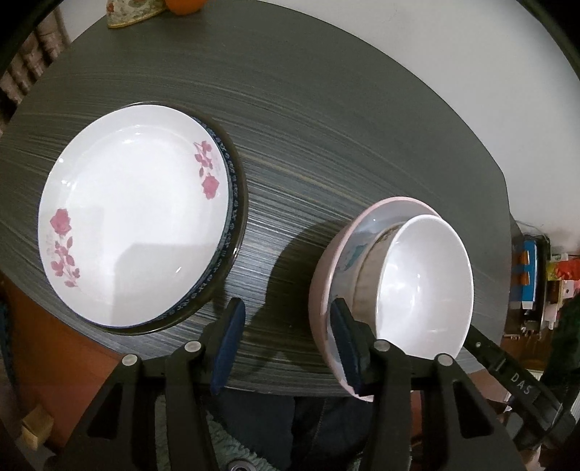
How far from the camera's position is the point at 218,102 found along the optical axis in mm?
168

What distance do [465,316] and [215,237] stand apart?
7.55 inches

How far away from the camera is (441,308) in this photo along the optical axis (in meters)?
0.142

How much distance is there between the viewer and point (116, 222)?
0.124 m

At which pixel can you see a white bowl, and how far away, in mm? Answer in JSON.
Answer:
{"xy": [424, 286], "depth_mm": 153}

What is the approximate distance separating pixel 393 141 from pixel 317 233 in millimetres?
164

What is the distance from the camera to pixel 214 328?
0.088m

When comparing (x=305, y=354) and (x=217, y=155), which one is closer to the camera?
(x=217, y=155)

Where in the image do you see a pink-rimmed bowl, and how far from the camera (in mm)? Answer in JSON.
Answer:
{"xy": [326, 275], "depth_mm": 117}

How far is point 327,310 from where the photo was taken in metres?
0.117

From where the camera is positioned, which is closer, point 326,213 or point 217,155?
point 217,155

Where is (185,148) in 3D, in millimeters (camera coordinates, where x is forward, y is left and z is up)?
(130, 71, 66)

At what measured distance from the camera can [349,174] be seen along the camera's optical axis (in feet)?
0.667

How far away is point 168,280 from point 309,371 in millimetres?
139

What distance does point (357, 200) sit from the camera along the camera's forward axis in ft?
0.668

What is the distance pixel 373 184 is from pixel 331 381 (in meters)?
0.200

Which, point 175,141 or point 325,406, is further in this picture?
point 325,406

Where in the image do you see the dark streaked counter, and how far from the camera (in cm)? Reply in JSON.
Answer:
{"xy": [326, 127], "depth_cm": 20.1}

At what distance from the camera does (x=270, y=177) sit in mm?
178

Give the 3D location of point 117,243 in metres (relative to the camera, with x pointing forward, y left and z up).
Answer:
(0.124, 0.121, 0.001)
